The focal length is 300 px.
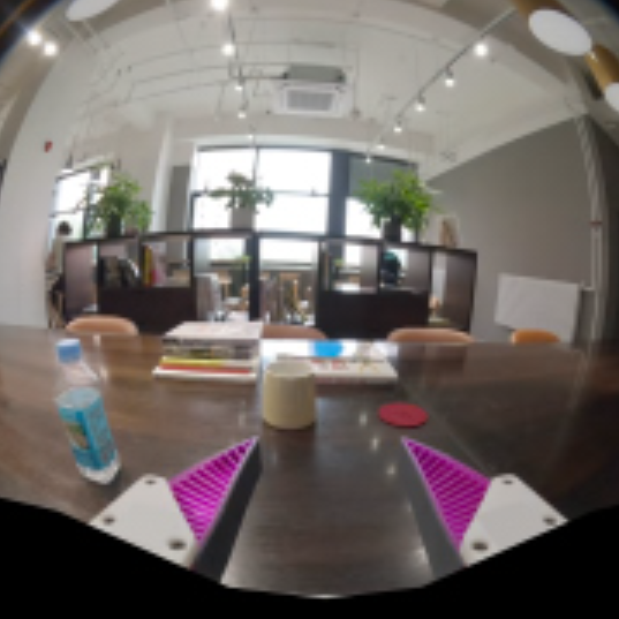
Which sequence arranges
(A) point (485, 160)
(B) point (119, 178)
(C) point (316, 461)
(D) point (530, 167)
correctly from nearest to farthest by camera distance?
(C) point (316, 461) → (B) point (119, 178) → (D) point (530, 167) → (A) point (485, 160)

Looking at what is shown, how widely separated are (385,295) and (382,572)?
5.547ft

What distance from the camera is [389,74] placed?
3368mm

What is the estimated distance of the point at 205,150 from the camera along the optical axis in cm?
562.4

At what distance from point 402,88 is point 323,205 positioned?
115.09 inches

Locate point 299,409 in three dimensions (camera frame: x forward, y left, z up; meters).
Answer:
(0.440, 0.017, -0.151)

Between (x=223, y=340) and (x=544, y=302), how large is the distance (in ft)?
11.816

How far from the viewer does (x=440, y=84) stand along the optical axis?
10.529 feet

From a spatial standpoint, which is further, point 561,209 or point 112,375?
point 561,209

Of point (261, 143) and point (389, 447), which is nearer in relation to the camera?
point (389, 447)

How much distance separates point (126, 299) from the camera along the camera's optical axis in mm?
1686

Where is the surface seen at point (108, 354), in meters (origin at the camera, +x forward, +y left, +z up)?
(0.721, 0.579, -0.120)

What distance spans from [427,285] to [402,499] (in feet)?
5.862

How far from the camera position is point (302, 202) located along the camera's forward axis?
5.904 meters

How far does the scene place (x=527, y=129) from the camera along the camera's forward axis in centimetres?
276.9

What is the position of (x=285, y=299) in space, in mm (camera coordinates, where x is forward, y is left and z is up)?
(1864, 150, 65)

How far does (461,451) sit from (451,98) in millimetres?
5176

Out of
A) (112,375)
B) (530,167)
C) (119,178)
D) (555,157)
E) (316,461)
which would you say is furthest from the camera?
(530,167)

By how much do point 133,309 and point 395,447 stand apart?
5.993ft

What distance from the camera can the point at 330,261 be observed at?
176.1cm

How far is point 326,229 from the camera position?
599.5 centimetres

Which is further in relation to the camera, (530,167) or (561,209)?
(530,167)

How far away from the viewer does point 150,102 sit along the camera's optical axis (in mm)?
3982
